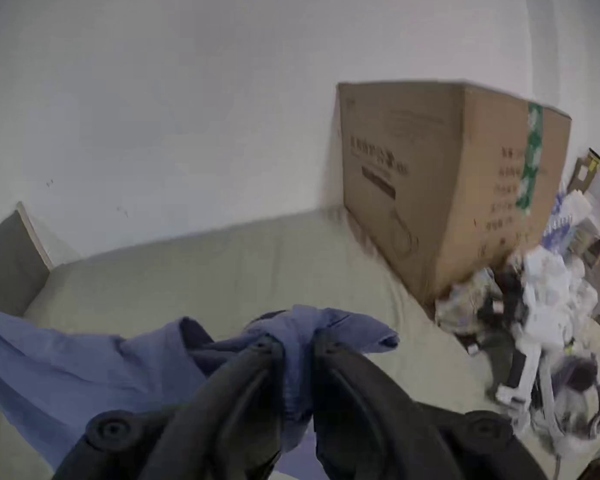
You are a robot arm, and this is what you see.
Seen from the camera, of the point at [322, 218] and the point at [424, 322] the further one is the point at [322, 218].
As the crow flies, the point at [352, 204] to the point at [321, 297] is 457 millimetres.
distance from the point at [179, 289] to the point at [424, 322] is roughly 676 millimetres
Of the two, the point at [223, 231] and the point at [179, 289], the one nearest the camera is the point at [179, 289].
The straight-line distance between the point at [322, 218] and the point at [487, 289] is 630 millimetres.
